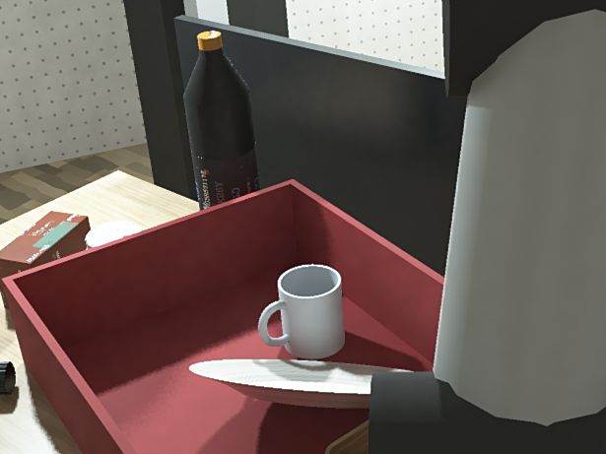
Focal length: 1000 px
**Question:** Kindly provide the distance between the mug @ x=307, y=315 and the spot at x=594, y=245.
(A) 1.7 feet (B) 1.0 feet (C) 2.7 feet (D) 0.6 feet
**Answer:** (C)

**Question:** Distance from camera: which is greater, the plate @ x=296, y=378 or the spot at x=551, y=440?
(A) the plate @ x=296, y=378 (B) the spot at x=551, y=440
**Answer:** (A)

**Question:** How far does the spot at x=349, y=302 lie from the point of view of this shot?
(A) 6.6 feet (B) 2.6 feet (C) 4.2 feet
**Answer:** (C)

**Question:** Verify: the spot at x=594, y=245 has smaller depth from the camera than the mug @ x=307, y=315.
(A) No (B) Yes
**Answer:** (B)

